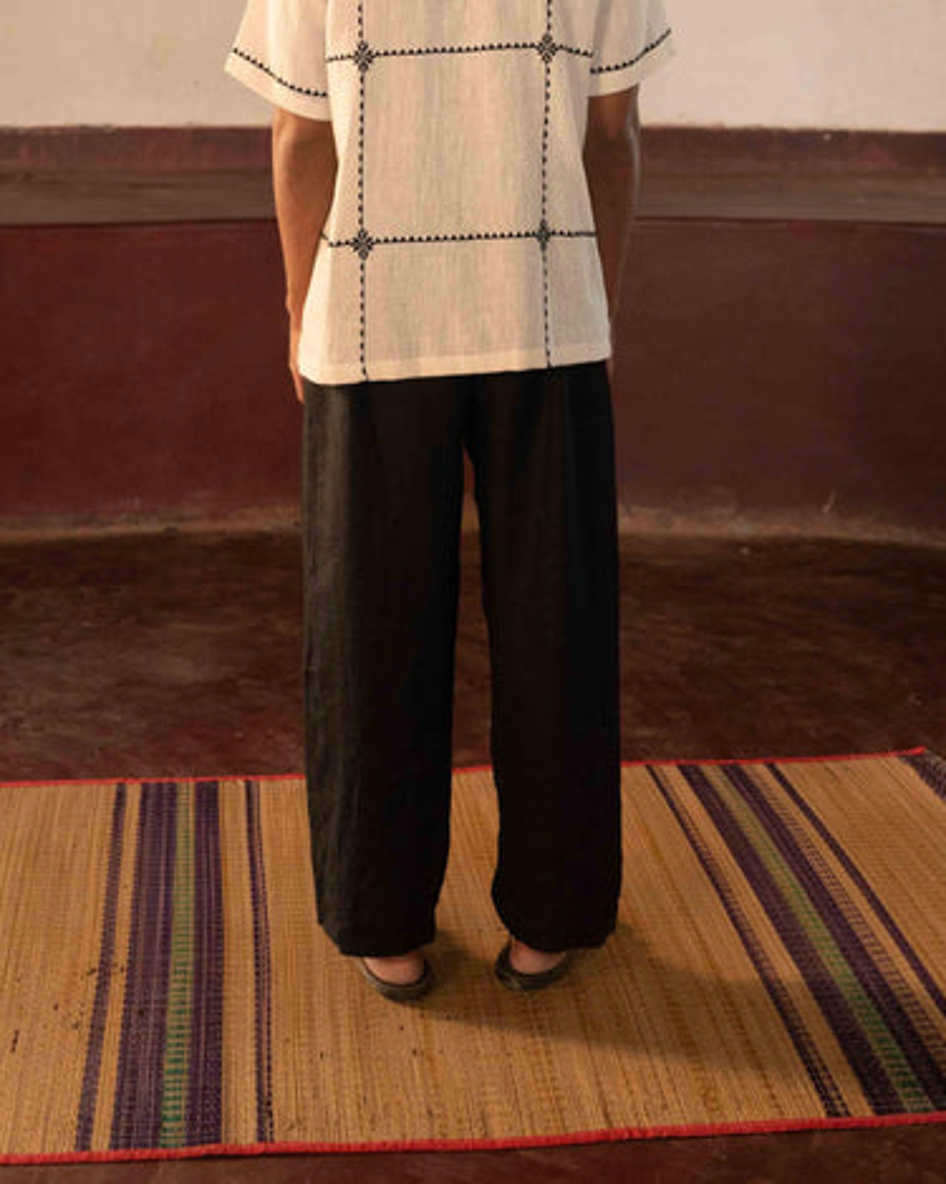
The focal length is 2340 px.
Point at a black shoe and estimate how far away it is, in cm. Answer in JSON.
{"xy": [523, 975], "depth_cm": 336.8}
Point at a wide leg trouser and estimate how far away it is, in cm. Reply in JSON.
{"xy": [414, 650], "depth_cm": 312.1}
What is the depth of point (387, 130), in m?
2.892
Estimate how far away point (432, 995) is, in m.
3.368
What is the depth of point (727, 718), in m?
4.372
